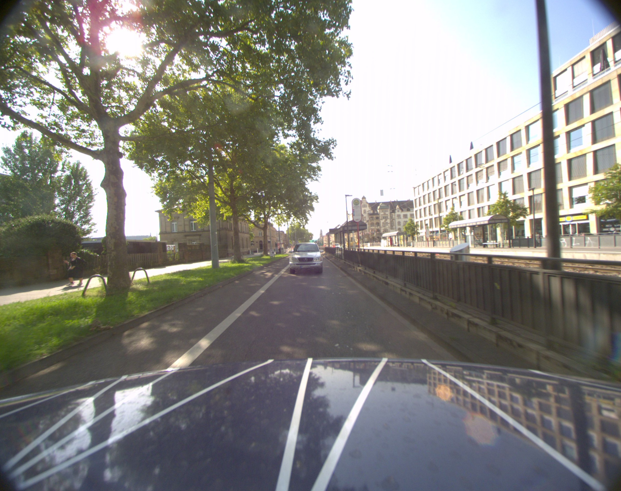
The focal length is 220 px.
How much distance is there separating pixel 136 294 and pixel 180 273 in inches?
326

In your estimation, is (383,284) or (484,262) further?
(484,262)

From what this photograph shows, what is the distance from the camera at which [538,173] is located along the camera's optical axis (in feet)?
113

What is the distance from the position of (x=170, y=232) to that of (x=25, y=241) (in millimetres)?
31865

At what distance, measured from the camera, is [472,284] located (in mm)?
3331

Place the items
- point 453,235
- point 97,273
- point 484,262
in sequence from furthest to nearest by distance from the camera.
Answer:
point 453,235 > point 97,273 > point 484,262

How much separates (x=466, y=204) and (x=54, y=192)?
67569 mm

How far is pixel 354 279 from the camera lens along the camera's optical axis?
32.0 ft

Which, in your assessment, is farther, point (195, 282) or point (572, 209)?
point (572, 209)

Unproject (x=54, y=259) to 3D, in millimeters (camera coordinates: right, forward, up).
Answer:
(-15676, 13561, -836)

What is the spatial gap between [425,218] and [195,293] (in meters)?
72.3

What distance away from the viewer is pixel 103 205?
7.89 metres

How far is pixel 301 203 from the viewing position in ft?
109

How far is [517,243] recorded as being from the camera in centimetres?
1877

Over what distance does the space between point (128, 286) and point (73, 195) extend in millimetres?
25974

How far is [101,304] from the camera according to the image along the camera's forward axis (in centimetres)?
653

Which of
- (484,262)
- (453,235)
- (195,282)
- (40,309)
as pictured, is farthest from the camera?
(453,235)

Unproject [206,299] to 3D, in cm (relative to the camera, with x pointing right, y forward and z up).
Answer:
(-342, 727, -179)

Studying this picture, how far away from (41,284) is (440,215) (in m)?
60.9

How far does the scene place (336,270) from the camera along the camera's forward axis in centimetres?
1409

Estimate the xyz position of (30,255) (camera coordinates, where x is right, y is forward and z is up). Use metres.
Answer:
(-15.96, 12.62, -0.58)

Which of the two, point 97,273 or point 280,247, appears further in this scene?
point 280,247

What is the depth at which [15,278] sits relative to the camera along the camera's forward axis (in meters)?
11.8
